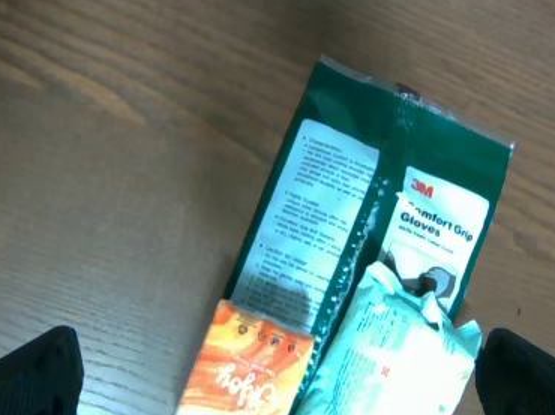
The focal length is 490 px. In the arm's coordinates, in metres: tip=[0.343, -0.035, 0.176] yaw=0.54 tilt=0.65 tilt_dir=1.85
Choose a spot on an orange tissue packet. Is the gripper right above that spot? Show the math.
Orange tissue packet: pixel (240, 390)
Where the gripper would land: (209, 296)
Gap right in the picture ≈ 0.013 m
Gap up in the picture ≈ -0.041 m
Picture right, in the arm's axes = (cos(yaw), sin(yaw)) = (cos(0.54), sin(0.54)) = (0.858, 0.514)
Picture up, in the arm's axes = (-sin(yaw), cos(yaw)) = (-0.514, 0.858)
Move = gap right * picture right + gap up * picture up = 0.013 * (0.858, 0.514) + (-0.041) * (-0.514, 0.858) = (0.032, -0.028) m
New position = tip + move = (0.343, -0.035) + (0.032, -0.028) = (0.375, -0.063) m
Length of the move = sqrt(0.032^2 + (-0.028)^2) = 0.043 m
Lined up (within 0.02 m)? 0.043 >= 0.02, so no
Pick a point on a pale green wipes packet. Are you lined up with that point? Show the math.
Pale green wipes packet: pixel (378, 406)
Where the gripper would land: (209, 296)
Gap right in the picture ≈ 0.084 m
Gap up in the picture ≈ -0.053 m
Picture right, in the arm's axes = (cos(yaw), sin(yaw)) = (cos(0.54), sin(0.54)) = (0.858, 0.514)
Picture up, in the arm's axes = (-sin(yaw), cos(yaw)) = (-0.514, 0.858)
Move = gap right * picture right + gap up * picture up = 0.084 * (0.858, 0.514) + (-0.053) * (-0.514, 0.858) = (0.099, -0.002) m
New position = tip + move = (0.343, -0.035) + (0.099, -0.002) = (0.442, -0.037) m
Length of the move = sqrt(0.099^2 + (-0.002)^2) = 0.099 m
Lined up (within 0.02 m)? 0.099 >= 0.02, so no
